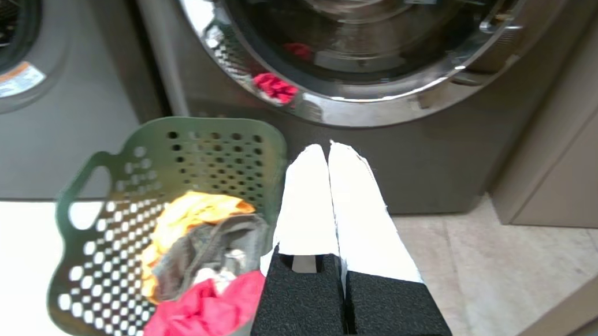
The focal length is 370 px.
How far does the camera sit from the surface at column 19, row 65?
66.2 centimeters
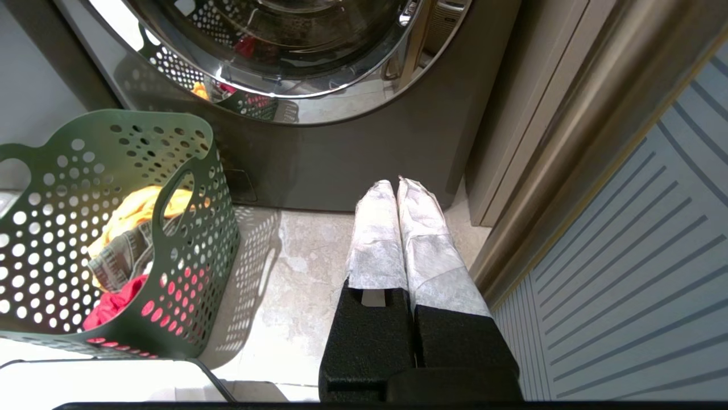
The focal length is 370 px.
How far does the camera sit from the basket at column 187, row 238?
55.7 centimeters
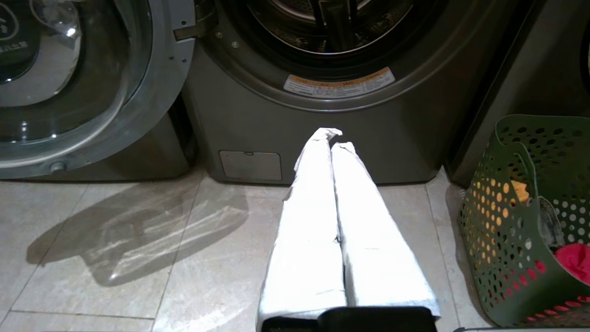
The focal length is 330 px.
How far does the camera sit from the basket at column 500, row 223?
60.9 centimeters
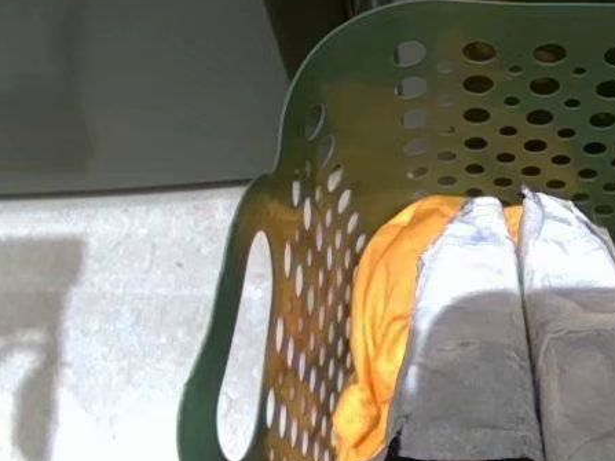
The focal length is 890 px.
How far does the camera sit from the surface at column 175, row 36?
58.9 centimeters
